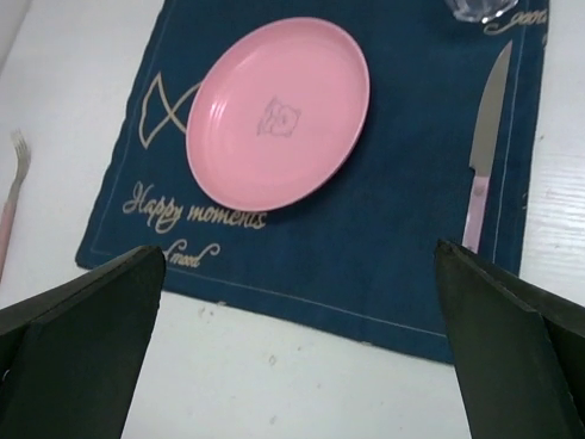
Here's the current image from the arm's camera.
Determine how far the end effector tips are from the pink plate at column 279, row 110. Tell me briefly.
My estimate: 33.4 cm.
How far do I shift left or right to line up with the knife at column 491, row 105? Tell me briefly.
14.8 cm right, roughly.
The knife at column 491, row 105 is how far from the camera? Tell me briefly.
Looks like 37.6 cm.
